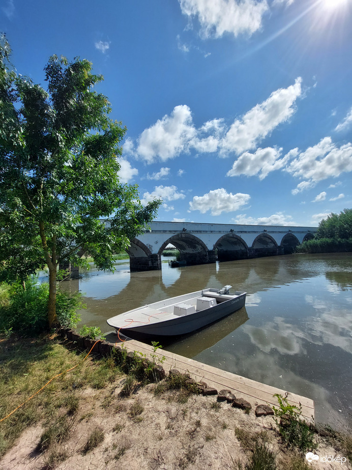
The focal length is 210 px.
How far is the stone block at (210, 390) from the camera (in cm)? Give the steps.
Edges: (202, 391), (217, 391)
Actual size: about 20.8 cm
Size in pixels = 217 - 202 = 15 px
Distance = focal length * actual size / size in pixels = 210 * 20.8 / 15 = 291.2 cm
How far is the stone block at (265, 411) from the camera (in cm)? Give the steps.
Edges: (254, 411), (273, 410)
Actual size: about 22.5 cm
Size in pixels = sqrt((273 - 254)^2 + (411 - 410)^2) = 19 px
Distance = focal length * actual size / size in pixels = 210 * 22.5 / 19 = 248.7 cm
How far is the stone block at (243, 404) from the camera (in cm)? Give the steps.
Edges: (233, 401), (251, 407)
Actual size: about 24.9 cm
Size in pixels = sqrt((251 - 233)^2 + (407 - 401)^2) = 19 px
Distance = focal length * actual size / size in pixels = 210 * 24.9 / 19 = 275.2 cm
